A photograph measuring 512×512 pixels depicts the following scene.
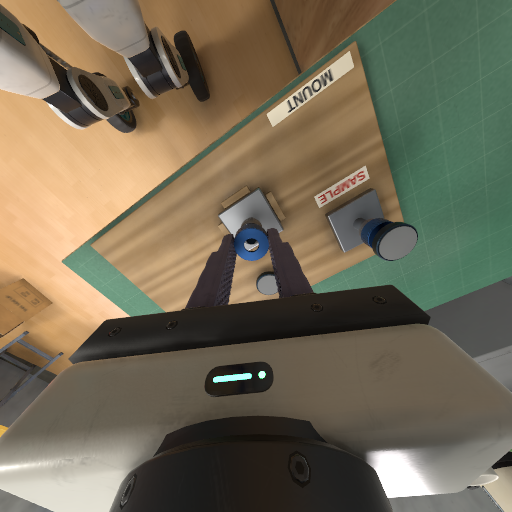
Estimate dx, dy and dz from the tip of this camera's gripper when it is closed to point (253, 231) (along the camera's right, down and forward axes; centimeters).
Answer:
(0.2, -0.8, -1.9)

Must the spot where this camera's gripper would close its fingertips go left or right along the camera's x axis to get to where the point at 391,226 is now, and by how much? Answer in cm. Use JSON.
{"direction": "right", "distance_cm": 15.4}

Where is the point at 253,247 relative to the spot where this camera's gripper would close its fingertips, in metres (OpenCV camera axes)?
(0.001, 0.003, 0.088)

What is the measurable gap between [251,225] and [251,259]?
0.123 feet

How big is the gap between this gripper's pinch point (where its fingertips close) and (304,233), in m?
0.13

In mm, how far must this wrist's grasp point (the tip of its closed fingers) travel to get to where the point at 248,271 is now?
131

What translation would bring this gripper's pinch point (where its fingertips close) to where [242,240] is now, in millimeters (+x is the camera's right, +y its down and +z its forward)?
(-9, 1, -15)

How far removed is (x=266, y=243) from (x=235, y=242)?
0.109ft

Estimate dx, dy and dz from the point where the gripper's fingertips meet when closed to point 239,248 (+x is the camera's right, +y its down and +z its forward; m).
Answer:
(-0.013, 0.009, -0.011)

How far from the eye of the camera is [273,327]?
0.07 meters

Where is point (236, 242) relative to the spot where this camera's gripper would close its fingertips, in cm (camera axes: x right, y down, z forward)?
(-1.6, 0.3, -1.4)

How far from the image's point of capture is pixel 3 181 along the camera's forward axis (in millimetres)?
1032

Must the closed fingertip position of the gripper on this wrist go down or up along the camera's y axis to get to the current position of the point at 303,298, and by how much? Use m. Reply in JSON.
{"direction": "down", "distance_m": 0.035}

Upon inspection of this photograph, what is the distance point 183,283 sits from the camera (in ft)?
1.11

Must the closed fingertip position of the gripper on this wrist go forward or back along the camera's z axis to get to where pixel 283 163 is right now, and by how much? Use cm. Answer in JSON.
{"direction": "forward", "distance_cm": 4.7}

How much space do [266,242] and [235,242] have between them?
33 millimetres

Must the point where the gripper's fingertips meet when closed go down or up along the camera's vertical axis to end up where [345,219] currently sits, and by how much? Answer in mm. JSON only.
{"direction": "up", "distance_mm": 39}

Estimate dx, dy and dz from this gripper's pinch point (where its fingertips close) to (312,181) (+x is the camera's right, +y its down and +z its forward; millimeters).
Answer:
(88, -92, 58)

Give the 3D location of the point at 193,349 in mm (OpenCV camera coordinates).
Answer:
(-22, 32, 63)

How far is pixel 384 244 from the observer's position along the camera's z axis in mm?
206
